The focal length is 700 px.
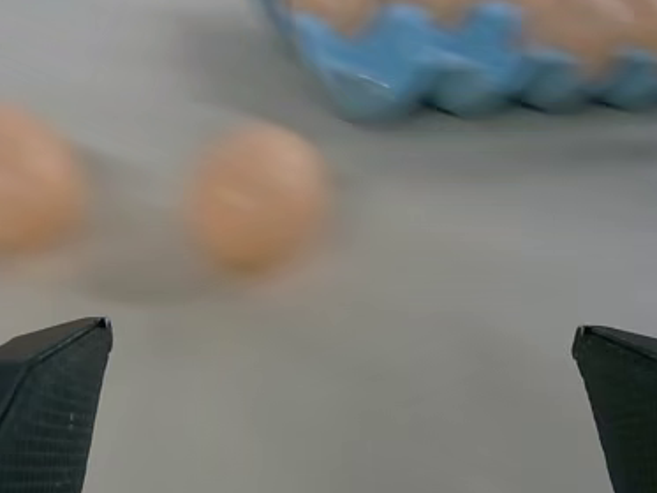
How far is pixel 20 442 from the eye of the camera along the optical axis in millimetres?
67

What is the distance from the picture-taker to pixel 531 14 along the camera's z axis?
0.31 meters

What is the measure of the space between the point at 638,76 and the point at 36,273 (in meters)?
0.27

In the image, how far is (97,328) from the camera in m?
0.10

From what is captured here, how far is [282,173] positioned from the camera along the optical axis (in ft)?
0.61

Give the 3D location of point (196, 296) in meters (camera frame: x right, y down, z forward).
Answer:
(-0.036, 0.014, 0.188)

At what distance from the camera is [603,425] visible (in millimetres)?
97

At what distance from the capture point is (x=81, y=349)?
89mm

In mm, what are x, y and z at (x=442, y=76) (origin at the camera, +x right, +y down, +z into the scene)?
(45, -68, 287)

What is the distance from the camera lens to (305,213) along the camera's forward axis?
18.5 centimetres

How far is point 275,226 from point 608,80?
0.647ft

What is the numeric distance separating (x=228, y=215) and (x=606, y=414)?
11.5 centimetres

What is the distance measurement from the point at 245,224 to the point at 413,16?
15.0 cm

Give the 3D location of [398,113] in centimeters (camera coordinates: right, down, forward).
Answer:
(2.8, -5.3, 28.6)

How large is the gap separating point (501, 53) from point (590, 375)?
0.22 m

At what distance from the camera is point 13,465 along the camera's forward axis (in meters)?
0.07

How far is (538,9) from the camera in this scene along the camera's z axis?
0.31 meters
